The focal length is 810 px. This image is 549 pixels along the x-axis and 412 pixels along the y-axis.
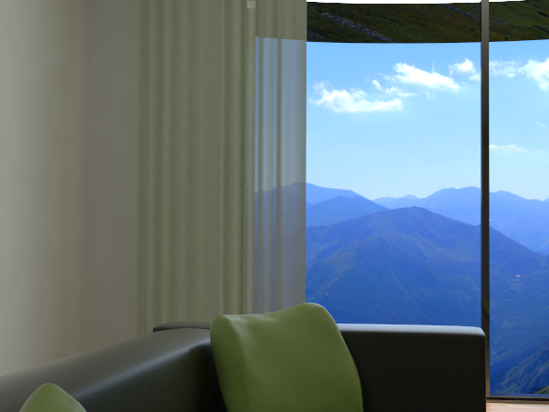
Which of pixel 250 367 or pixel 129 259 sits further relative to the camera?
pixel 129 259

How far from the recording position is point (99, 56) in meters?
5.08

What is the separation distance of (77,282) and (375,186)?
6.43m

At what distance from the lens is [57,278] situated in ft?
15.4

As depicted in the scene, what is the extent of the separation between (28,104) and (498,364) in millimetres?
7873

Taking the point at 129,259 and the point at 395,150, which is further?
the point at 395,150

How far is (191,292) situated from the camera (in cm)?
478

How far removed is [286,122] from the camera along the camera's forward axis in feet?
15.4

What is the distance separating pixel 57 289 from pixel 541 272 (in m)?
7.43

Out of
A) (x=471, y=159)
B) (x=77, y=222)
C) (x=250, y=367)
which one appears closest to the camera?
(x=250, y=367)

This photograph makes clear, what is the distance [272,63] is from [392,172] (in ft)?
20.6

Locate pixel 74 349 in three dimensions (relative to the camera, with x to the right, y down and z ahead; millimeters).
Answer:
(-1188, 856, 4879)

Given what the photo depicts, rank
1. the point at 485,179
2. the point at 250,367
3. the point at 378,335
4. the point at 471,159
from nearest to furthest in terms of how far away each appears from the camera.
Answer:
the point at 250,367 → the point at 378,335 → the point at 485,179 → the point at 471,159

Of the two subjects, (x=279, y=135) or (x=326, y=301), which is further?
(x=326, y=301)

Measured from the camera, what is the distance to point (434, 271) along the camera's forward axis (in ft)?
35.0

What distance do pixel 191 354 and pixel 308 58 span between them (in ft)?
30.1

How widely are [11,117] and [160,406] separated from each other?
109 inches

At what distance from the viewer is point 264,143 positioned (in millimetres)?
4713

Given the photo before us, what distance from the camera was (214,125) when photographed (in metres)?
4.78

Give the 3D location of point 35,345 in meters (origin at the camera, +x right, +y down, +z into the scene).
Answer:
(-1.28, 0.75, 4.41)

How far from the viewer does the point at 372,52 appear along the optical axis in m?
10.9

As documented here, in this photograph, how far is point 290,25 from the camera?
4736 mm

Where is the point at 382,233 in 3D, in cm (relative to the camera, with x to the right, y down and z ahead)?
(145, 37, 1077)
